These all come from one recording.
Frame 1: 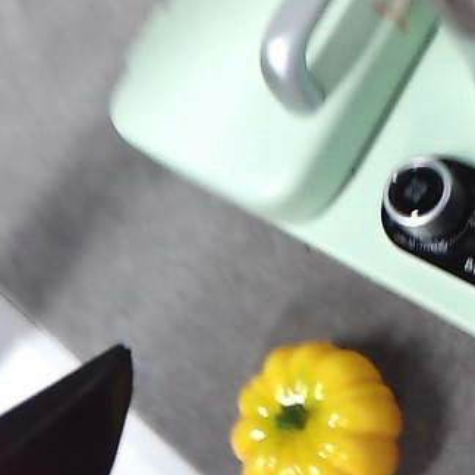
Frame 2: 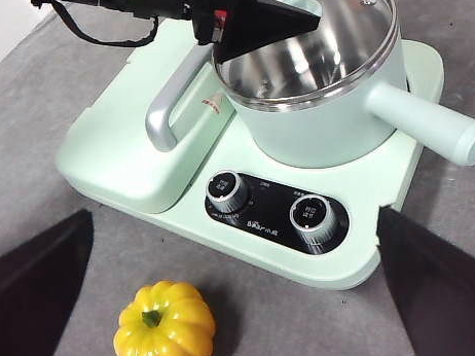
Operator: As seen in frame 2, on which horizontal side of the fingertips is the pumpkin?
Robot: Left.
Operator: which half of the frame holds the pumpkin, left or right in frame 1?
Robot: Right.
